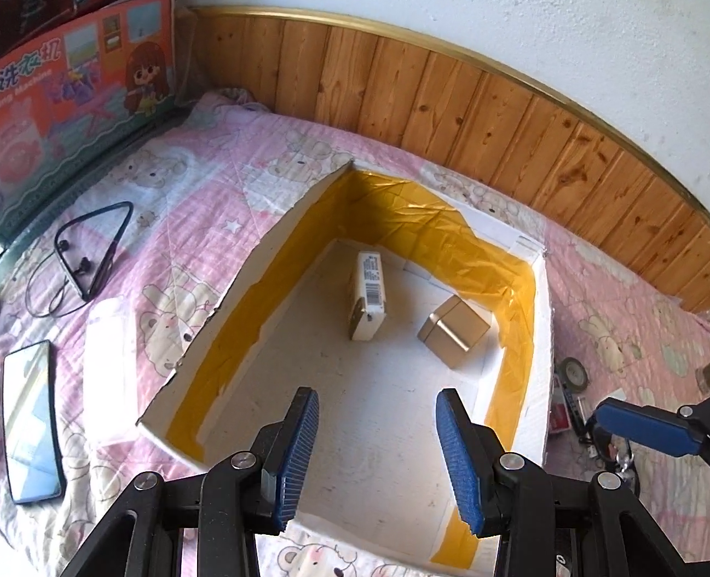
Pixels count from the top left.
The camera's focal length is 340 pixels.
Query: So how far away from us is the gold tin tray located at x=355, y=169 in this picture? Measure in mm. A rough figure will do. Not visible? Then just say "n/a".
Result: n/a
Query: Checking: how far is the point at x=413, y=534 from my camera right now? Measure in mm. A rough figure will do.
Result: From the viewpoint of this photo, the point at x=413, y=534 is 226 mm away.
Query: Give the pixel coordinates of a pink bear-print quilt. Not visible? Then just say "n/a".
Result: x=280, y=165
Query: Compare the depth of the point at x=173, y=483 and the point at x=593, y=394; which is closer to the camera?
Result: Measured from the camera, the closer of the point at x=173, y=483 and the point at x=593, y=394 is the point at x=173, y=483.
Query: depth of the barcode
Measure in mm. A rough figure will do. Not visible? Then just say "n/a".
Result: By my estimate, the barcode is 306 mm from the camera.
